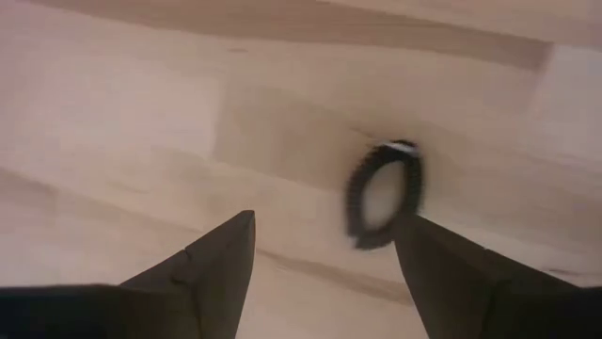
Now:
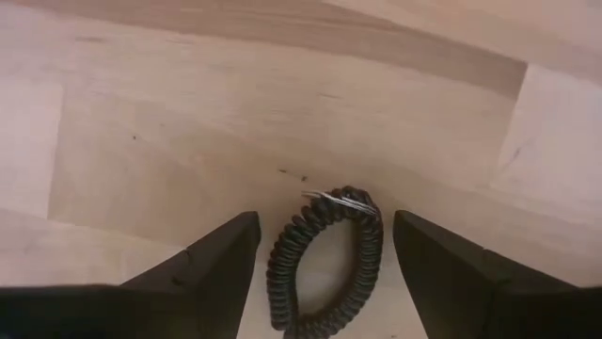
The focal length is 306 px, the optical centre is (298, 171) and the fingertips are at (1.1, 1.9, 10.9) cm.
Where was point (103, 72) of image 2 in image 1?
[243, 70]
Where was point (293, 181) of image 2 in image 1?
[361, 137]
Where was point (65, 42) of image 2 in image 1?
[221, 52]
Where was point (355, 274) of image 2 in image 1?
[406, 200]
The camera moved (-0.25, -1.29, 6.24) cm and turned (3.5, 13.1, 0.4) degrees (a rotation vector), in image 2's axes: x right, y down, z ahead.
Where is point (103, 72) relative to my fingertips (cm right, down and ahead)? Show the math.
Same point in image 1: (243, 70)
Lens distortion: small
With the camera's turn undone = (243, 70) rotated by (-3.5, -13.1, -0.4) degrees = (167, 85)
Disparity in x = 167 − 103 = 64 px
Pixels from centre = 167 − 298 = -131 px
Depth = (focal length × move right − pixels from centre × move ahead) / disparity = (306 × (-0.25) − (-131) × 6.24) / 64 = (-76.5 − (-817.44)) / 64 = 740.94 / 64 = 11.6 cm
Right of the camera = (x − centre x) × depth / focal length = (103 − 298) × 11.6 / 306 = -7.4 cm
Down from the camera = (y − centre y) × depth / focal length = (72 − 171) × 11.6 / 306 = -3.8 cm
Offset = (right, down, depth) − fingertips = (-7.4, -3.8, 11.6) − (1.1, 1.9, 10.9) = (-8.5, -5.7, 0.7) cm
Between the fingers? no
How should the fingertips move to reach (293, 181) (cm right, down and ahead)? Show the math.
Same point in image 1: (361, 137)
Lens distortion: small
With the camera's turn undone = (361, 137) rotated by (-3.5, -13.1, -0.4) degrees = (290, 156)
Disparity in y = 156 − 181 = -25 px
Pixels from centre = 156 − 171 = -15 px
Depth = (focal length × move down − pixels from centre × move ahead) / disparity = (306 × (-1.29) − (-15) × 6.24) / (-25) = (-394.74 − (-93.6)) / (-25) = -301.14 / (-25) = 12.0 cm
Right of the camera = (x − centre x) × depth / focal length = (293 − 298) × 12.0 / 306 = -0.2 cm
Down from the camera = (y − centre y) × depth / focal length = (181 − 171) × 12.0 / 306 = 0.4 cm
Offset = (right, down, depth) − fingertips = (-0.2, 0.4, 12.0) − (1.1, 1.9, 10.9) = (-1.3, -1.5, 1.1) cm
Between the fingers? no
